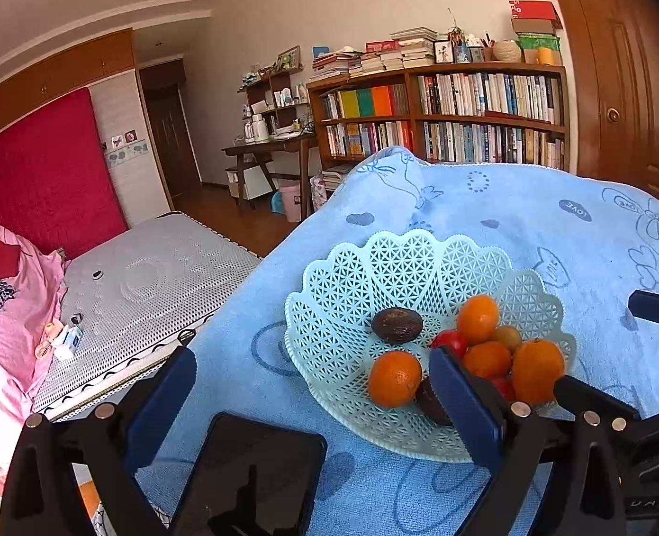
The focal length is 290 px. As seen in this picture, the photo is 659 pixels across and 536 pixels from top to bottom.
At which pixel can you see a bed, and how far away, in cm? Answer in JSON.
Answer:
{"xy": [143, 289], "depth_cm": 107.7}

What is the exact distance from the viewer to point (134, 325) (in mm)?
863

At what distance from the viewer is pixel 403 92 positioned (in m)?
1.390

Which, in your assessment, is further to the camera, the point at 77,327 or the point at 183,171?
the point at 183,171

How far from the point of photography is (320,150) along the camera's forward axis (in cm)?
199.3

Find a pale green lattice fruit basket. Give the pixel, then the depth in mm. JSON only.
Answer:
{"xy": [412, 260], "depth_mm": 276}

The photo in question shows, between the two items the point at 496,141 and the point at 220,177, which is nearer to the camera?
the point at 496,141

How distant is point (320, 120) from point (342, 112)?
0.182m

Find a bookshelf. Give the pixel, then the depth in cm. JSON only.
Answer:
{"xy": [446, 113], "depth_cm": 125.8}

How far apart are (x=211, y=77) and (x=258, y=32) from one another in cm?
147.4

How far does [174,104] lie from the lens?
4.282 metres

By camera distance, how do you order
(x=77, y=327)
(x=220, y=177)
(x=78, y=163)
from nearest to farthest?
(x=77, y=327), (x=78, y=163), (x=220, y=177)

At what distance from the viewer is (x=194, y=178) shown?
4869 millimetres

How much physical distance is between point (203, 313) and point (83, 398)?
0.533 metres

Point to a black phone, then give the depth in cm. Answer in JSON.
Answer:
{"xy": [246, 493], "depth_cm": 12.7}

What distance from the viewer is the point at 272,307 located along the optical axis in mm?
233

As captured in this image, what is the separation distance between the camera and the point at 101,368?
2.235 feet

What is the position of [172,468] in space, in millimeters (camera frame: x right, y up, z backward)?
(-95, -125, -130)

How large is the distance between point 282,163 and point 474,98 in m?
2.150

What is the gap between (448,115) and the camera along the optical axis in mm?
1235

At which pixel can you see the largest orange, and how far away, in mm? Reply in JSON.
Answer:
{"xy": [537, 369], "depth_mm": 128}

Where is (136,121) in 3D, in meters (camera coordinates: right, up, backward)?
(-2.219, 1.721, -2.528)

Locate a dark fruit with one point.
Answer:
(429,402)
